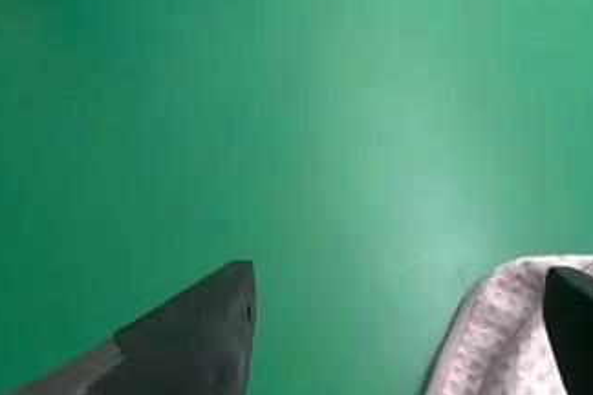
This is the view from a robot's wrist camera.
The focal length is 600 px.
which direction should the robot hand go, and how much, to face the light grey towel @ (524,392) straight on Right 0.062 metres, down 0.107 metres
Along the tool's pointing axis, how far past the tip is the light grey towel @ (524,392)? About 0.101 metres
